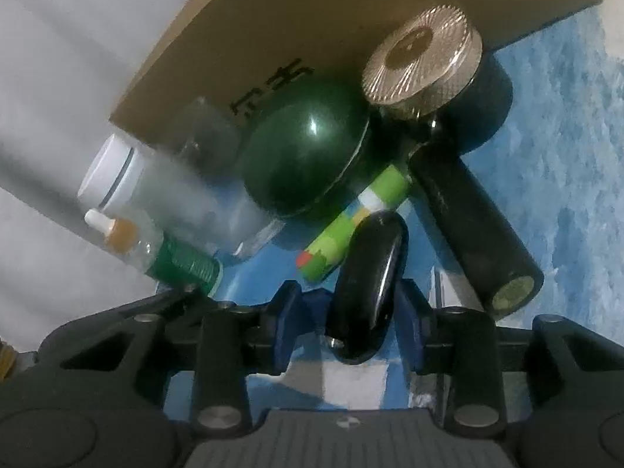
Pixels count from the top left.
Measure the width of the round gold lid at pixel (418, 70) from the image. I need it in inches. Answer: 2.1 inches
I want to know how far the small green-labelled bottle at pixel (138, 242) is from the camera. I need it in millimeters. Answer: 248 millimeters
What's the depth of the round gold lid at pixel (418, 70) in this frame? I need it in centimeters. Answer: 17.1 centimeters
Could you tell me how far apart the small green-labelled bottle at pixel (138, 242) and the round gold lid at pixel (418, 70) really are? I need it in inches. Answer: 7.6 inches
